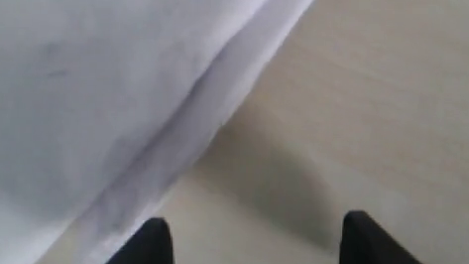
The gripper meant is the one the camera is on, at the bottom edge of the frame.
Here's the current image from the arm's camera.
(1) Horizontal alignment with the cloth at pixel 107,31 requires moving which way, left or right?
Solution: Left
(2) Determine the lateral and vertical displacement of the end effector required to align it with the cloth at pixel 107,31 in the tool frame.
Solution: Left 44 millimetres, then up 48 millimetres
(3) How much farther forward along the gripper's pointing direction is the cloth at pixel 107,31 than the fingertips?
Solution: 46 millimetres
